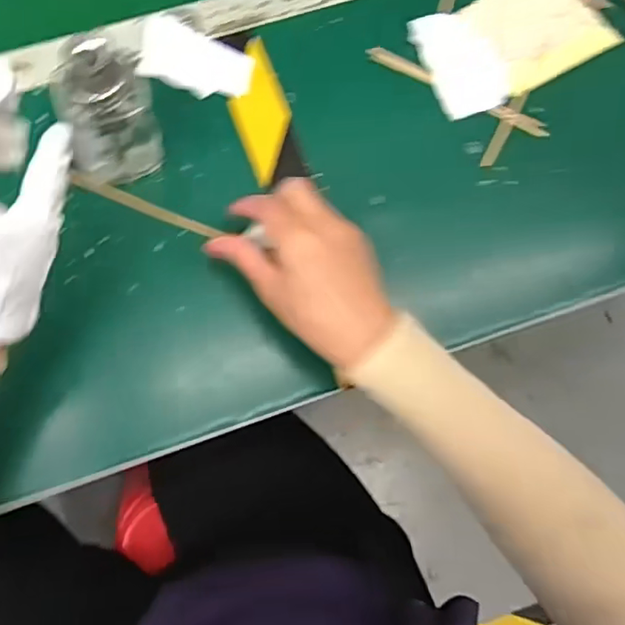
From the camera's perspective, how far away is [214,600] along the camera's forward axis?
44.7 cm

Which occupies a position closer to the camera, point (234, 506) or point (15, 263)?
point (15, 263)

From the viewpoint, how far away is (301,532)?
56.8 cm

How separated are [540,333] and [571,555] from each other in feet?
4.854

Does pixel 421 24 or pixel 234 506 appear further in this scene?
pixel 234 506

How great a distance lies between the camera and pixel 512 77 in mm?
476

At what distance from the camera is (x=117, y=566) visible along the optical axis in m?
0.698

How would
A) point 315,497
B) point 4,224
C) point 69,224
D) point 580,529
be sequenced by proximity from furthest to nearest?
point 315,497 → point 69,224 → point 580,529 → point 4,224

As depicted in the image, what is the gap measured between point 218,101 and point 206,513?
40.7 centimetres

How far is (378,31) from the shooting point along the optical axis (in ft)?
1.557

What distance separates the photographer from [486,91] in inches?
18.51

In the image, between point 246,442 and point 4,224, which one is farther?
point 246,442

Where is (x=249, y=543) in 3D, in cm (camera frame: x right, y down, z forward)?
(-6.5, 21.4, 57.1)

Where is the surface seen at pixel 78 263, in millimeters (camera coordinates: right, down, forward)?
(-171, -36, 391)

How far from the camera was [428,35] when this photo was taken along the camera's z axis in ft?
1.564

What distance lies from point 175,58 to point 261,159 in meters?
0.116

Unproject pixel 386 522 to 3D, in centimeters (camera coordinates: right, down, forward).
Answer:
(6.4, 19.7, 59.9)

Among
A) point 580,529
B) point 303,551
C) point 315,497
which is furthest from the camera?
point 315,497

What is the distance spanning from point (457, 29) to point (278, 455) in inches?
17.24

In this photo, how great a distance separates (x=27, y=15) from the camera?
853 millimetres

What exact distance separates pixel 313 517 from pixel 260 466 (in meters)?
0.073

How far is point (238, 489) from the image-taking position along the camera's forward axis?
0.603 m

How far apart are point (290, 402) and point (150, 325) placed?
114 mm
